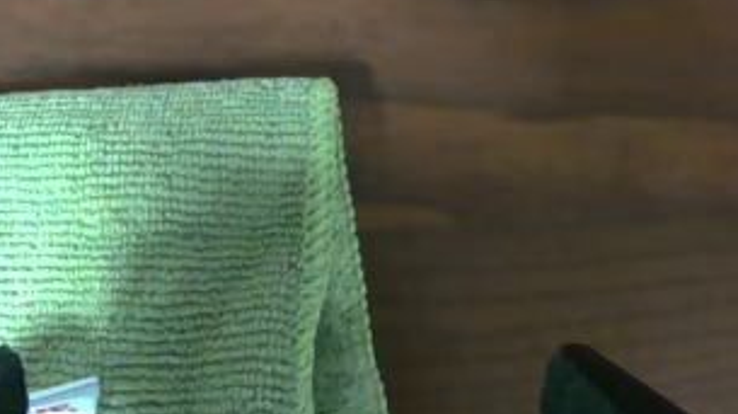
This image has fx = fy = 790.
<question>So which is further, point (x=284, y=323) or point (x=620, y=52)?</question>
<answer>point (x=620, y=52)</answer>
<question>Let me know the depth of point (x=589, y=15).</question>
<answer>about 168mm</answer>
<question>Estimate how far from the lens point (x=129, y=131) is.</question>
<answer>about 130mm</answer>
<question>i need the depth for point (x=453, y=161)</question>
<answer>about 160mm</answer>
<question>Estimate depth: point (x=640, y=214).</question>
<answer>about 162mm</answer>
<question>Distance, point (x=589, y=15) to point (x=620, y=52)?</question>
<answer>about 10mm</answer>
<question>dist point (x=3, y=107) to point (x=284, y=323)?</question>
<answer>about 62mm</answer>
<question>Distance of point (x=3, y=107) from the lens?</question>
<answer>about 131mm</answer>
